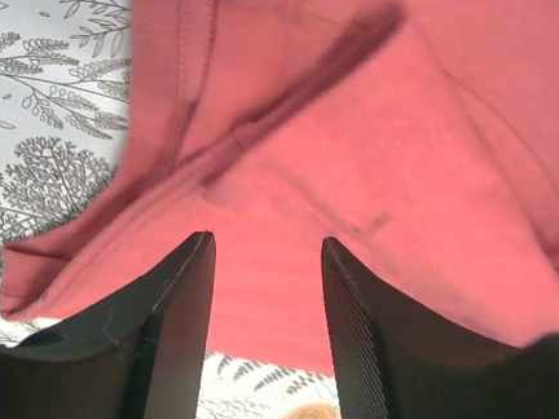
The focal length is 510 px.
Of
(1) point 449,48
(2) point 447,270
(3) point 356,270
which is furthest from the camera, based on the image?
(2) point 447,270

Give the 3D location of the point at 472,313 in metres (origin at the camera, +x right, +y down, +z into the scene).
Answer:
(0.088, 0.047, 0.235)

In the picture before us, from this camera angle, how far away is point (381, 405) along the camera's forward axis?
6.8 cm

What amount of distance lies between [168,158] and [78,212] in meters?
0.053

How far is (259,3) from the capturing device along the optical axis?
0.163 metres

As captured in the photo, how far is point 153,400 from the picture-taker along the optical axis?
78 millimetres

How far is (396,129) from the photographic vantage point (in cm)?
18.2

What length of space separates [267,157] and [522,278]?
0.127 metres

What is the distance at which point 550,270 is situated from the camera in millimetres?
229

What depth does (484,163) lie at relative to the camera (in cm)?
19.8

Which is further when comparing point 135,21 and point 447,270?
point 447,270

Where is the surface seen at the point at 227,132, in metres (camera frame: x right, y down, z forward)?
(-0.019, -0.029, 0.186)

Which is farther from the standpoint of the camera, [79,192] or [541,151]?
[541,151]

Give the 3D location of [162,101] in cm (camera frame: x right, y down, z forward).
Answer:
(-4.2, -3.9, 18.1)

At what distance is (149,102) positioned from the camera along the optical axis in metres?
0.182

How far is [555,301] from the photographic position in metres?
0.234

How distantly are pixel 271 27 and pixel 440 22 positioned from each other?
68 millimetres

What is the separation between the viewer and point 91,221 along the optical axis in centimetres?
21.0

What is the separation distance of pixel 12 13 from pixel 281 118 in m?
0.097

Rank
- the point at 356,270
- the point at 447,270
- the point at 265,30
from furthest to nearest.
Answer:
the point at 447,270
the point at 265,30
the point at 356,270

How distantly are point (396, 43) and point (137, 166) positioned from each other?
0.347 feet

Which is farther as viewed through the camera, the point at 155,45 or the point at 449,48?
the point at 449,48
